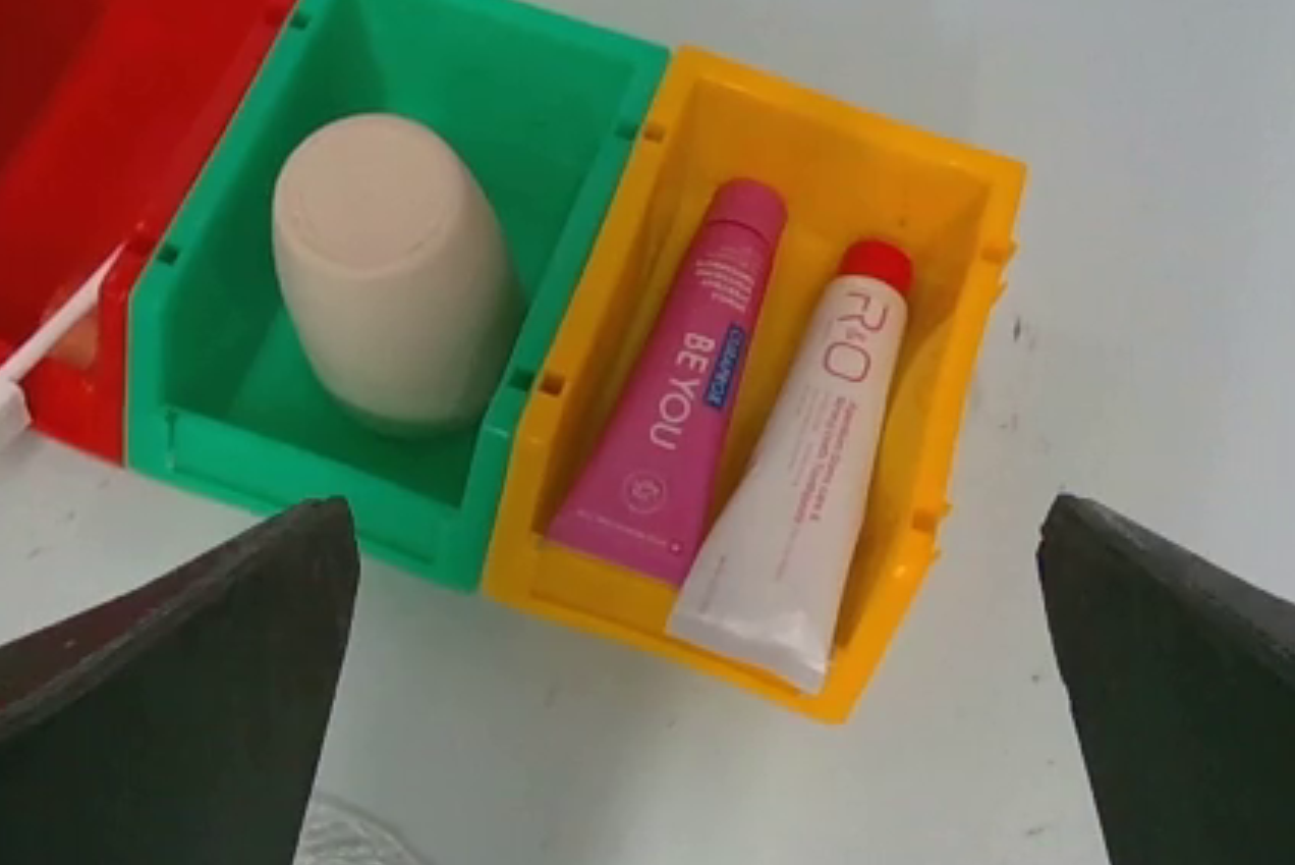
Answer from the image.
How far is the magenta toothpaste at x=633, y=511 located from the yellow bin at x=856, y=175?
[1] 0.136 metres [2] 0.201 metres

1

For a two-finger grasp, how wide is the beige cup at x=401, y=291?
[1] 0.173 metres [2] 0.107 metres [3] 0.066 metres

3

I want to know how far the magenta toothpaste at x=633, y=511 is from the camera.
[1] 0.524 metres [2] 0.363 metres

2

